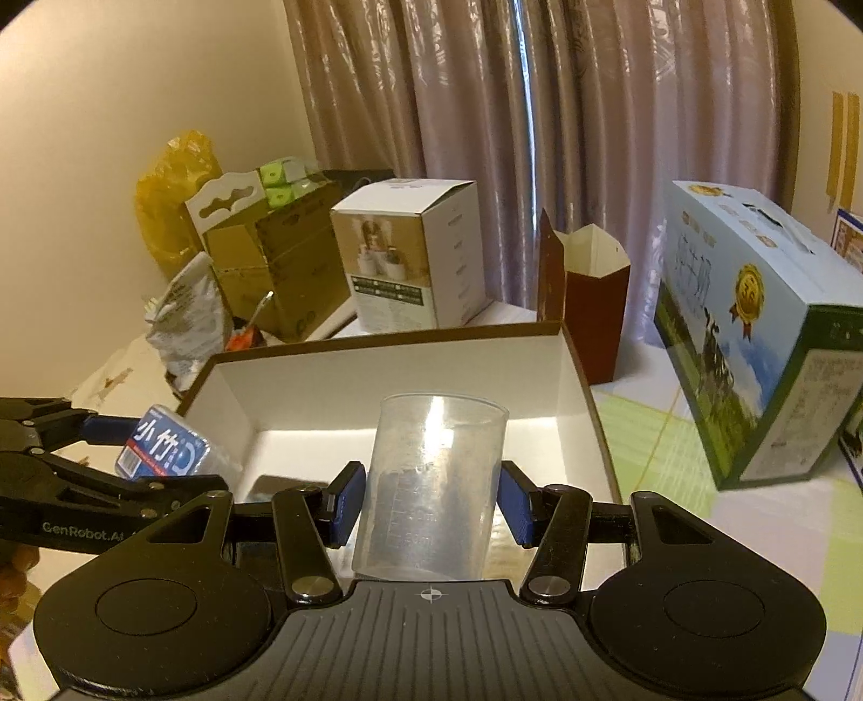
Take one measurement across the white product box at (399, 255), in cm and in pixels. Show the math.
Physical size ≈ 18.2 cm
Edge pixels: (342, 260), (482, 248)
Size in pixels = √((482 − 342)² + (260 − 248)²) = 141 px
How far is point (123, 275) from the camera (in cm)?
120.1
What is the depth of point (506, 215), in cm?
132.0
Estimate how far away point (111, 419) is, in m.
0.196
